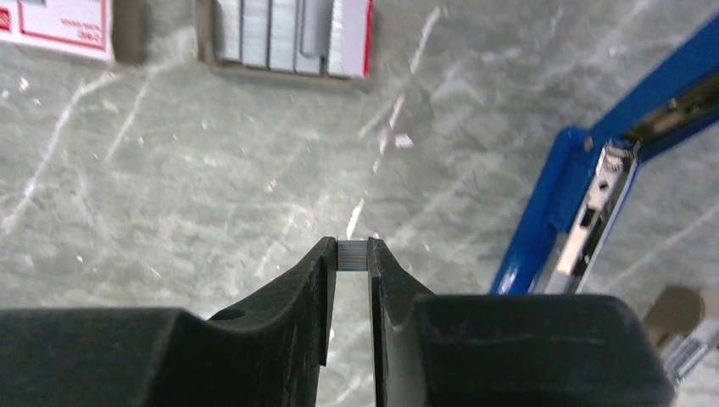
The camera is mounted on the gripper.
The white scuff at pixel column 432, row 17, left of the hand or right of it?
right
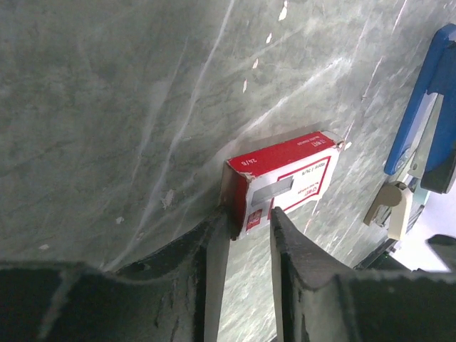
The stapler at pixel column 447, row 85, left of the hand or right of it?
right
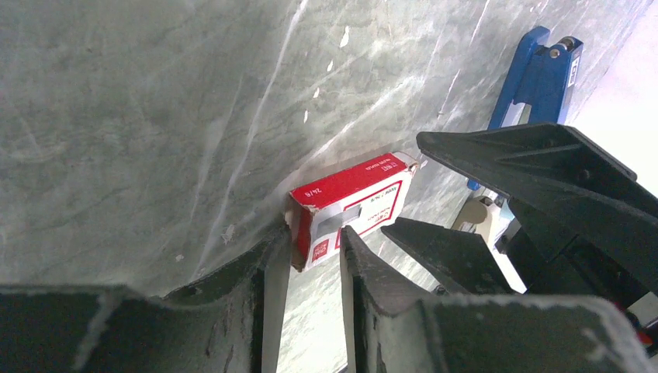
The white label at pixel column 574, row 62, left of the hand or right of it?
right
